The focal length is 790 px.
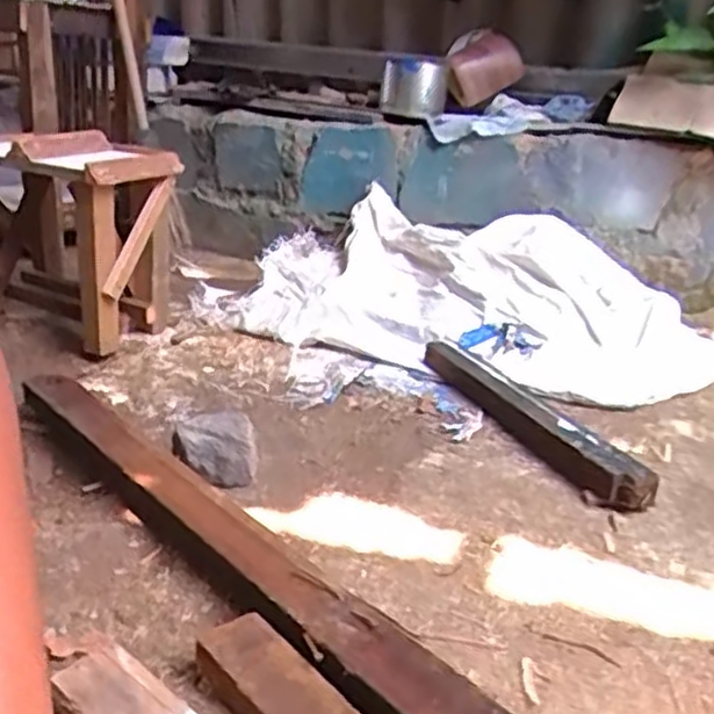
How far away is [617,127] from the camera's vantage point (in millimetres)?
1631

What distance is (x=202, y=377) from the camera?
1.26 m

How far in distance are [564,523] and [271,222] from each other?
1148 millimetres

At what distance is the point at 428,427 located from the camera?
1.13 meters

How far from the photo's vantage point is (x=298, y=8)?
222.1cm

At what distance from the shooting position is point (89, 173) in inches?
46.66

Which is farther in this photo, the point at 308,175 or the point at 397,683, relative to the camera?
the point at 308,175

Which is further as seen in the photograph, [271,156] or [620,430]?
[271,156]

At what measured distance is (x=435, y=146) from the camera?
5.599 ft

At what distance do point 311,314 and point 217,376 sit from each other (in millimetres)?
228

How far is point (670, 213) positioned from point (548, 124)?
321 mm

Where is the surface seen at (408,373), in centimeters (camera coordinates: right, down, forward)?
(8.4, 2.7, 129.5)

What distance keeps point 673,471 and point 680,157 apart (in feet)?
2.70

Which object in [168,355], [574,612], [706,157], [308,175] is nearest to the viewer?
[574,612]

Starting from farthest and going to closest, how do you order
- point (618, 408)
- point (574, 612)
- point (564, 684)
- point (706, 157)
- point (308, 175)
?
point (308, 175) → point (706, 157) → point (618, 408) → point (574, 612) → point (564, 684)

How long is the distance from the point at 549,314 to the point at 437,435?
0.35 meters

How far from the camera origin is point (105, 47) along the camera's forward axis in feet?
6.10

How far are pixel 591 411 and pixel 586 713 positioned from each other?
23.85 inches

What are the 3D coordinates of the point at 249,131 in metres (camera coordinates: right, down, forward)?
(-0.250, -0.522, 1.837)

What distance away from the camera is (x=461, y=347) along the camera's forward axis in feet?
4.36

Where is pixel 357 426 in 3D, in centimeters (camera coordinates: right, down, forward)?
(0.0, 9.9, 112.4)

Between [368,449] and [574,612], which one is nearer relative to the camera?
[574,612]

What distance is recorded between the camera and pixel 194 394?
46.79 inches
